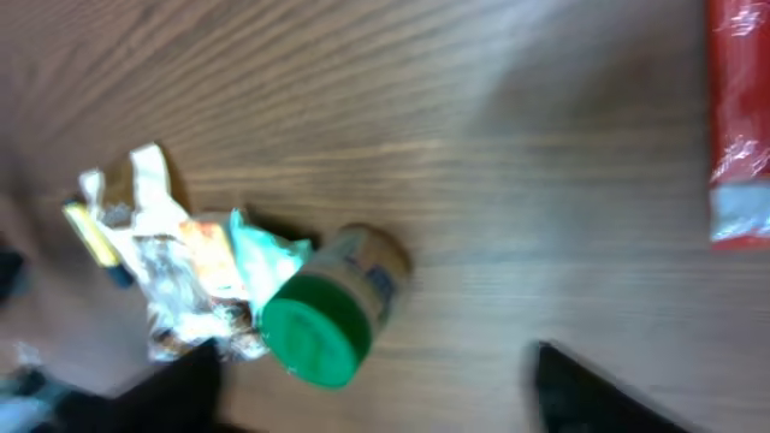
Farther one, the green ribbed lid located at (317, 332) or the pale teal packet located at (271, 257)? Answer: The pale teal packet is farther.
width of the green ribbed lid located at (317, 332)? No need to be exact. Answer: Looks like 6 cm.
